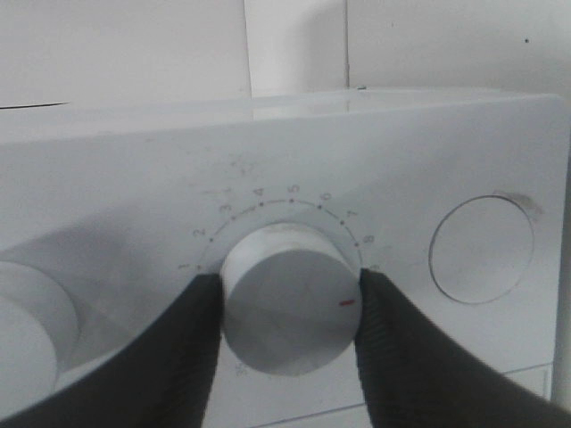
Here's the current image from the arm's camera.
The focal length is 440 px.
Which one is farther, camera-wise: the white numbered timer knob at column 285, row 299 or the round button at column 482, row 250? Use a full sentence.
Out of the white numbered timer knob at column 285, row 299 and the round button at column 482, row 250, the one further from the camera is the round button.

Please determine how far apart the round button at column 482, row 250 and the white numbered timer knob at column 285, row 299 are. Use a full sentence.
The distance separating the round button at column 482, row 250 and the white numbered timer knob at column 285, row 299 is roughly 6.6cm.

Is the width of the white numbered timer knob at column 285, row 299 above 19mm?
Yes.

